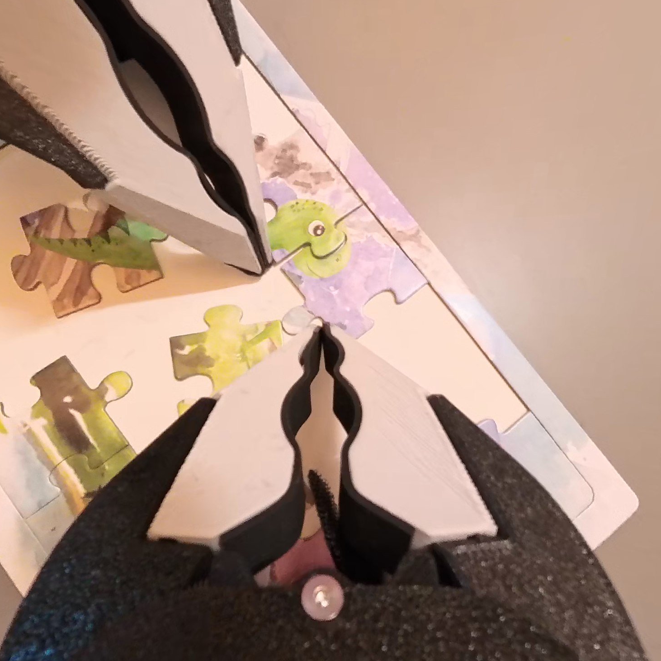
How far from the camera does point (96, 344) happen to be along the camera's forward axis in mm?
151

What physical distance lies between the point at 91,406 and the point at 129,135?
10.3 centimetres

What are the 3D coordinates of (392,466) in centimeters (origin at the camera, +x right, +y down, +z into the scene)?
(1.3, 2.9, 7.3)

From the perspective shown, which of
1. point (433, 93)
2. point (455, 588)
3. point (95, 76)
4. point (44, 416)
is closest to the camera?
point (455, 588)

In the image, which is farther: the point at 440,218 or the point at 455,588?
the point at 440,218

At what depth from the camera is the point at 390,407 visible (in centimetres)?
9.0

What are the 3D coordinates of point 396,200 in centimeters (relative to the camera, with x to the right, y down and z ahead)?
(3.0, -5.7, 17.2)

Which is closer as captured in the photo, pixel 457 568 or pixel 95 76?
pixel 457 568

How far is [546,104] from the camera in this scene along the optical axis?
0.186 metres

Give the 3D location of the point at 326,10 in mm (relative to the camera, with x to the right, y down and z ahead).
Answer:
(-2, -149, 189)

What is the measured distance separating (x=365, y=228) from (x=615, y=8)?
0.562 ft

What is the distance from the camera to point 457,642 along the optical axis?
43mm

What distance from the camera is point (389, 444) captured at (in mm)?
79

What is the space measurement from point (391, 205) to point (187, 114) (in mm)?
89

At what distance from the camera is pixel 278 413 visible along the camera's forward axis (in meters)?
0.088

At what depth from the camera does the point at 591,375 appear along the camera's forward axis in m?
0.160

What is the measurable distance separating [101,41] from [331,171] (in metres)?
0.096

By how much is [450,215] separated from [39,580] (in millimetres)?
179

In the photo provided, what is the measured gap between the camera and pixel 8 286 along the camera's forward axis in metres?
0.153

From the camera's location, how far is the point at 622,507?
14.9 cm

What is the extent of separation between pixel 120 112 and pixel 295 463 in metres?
0.098

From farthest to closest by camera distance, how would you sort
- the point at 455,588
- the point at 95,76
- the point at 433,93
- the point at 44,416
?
1. the point at 433,93
2. the point at 44,416
3. the point at 95,76
4. the point at 455,588

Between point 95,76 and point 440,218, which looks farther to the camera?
point 440,218
